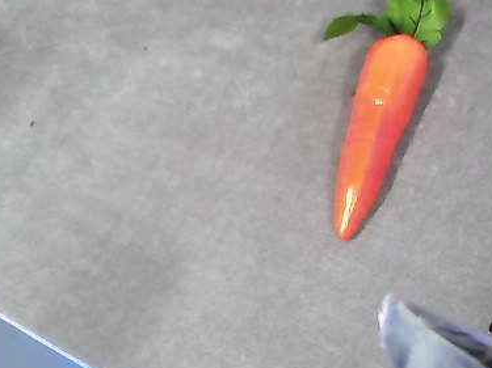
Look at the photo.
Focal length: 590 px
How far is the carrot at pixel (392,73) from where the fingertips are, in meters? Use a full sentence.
The straight-line distance between the gripper tips and the carrot at pixel (392,73) is 0.298 meters.
